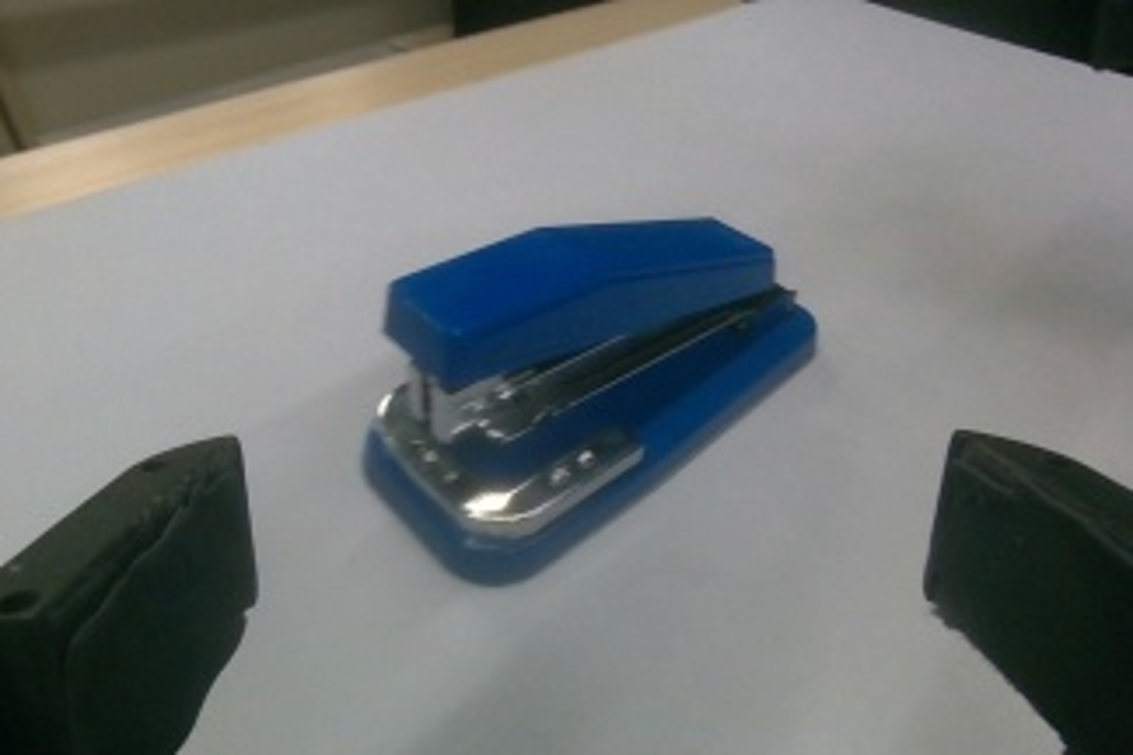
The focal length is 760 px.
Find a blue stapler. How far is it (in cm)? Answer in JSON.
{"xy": [592, 337], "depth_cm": 16.5}
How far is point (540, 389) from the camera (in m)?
0.17
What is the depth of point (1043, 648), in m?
0.08
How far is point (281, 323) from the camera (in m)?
0.23
